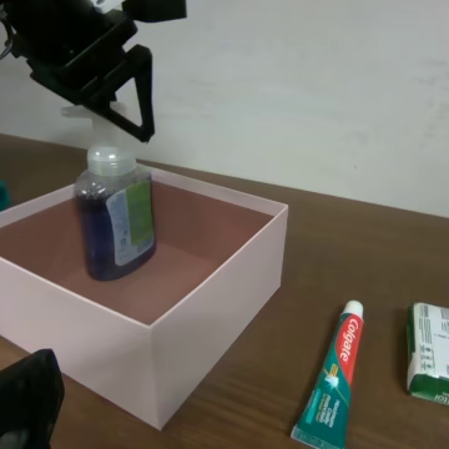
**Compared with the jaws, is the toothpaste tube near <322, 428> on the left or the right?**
Right, judging by the image.

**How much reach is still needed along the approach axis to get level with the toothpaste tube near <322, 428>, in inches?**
About 4.4 in.

